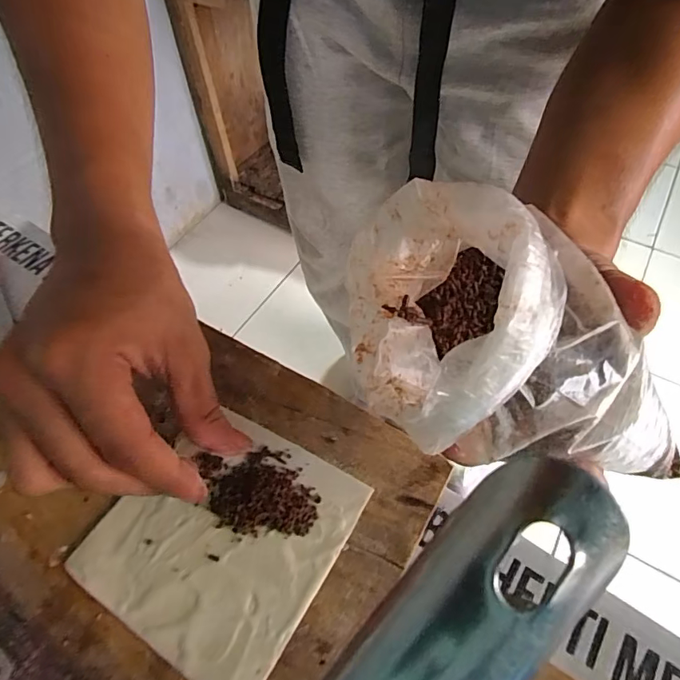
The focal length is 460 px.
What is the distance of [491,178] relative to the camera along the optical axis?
1.432 feet

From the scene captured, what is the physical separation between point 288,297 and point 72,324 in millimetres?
1045

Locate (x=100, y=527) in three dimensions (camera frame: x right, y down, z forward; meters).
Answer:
(-0.114, 0.089, 0.225)

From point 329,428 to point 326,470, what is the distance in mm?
23

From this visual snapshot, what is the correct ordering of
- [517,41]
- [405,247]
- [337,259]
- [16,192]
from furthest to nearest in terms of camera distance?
[16,192] > [337,259] > [517,41] > [405,247]

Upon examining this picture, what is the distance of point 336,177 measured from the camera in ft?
1.831

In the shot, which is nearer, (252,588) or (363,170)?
(252,588)

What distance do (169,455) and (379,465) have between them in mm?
104

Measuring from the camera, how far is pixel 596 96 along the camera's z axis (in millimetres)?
261

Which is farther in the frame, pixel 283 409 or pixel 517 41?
pixel 517 41

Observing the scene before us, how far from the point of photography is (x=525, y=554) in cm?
21.9

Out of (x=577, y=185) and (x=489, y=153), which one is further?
(x=489, y=153)

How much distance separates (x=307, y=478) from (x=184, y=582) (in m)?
0.070

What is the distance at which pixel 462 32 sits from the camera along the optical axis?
1.246ft

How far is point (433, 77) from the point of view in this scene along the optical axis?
15.93 inches

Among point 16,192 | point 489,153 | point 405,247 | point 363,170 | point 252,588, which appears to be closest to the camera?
point 405,247

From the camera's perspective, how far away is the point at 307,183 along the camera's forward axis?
58.3 centimetres

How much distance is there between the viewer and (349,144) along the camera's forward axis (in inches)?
20.51

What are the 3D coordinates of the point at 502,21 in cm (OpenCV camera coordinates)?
(13.3, -26.1, 37.0)

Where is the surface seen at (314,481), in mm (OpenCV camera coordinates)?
(-13, 71, 237)

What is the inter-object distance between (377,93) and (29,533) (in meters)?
0.467

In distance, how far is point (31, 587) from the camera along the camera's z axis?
0.213m
